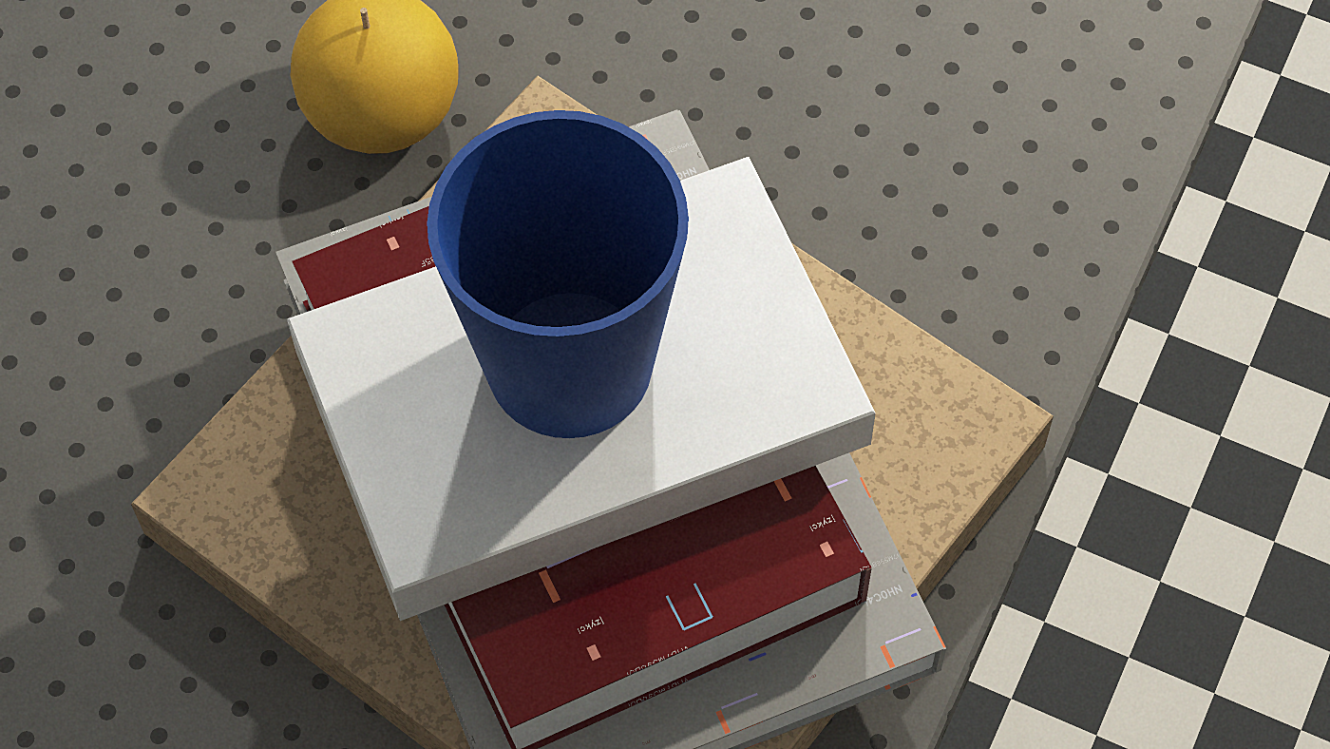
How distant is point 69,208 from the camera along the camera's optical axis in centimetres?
100.6

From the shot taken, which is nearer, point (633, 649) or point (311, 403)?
point (633, 649)

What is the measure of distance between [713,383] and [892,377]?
108 millimetres

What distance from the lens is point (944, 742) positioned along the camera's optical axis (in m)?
1.647

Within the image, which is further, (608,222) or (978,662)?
(978,662)

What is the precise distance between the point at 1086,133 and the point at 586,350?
0.320 meters

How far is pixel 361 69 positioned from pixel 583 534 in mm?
223

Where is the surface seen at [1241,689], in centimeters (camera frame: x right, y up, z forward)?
(36.2, -19.8, 166.2)

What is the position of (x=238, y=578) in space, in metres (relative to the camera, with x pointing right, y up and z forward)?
(-0.146, -0.070, 0.906)

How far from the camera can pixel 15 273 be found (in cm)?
99.3

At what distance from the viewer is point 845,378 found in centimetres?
85.4

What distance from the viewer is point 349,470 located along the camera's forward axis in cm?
84.0

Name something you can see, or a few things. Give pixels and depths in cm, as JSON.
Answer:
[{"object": "box", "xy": [557, 499], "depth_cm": 83.5}]

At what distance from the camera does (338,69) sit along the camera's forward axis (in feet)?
3.182

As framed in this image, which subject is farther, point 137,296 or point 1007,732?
point 1007,732

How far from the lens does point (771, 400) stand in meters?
0.851

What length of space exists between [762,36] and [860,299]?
140 millimetres

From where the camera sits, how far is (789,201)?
1005 millimetres
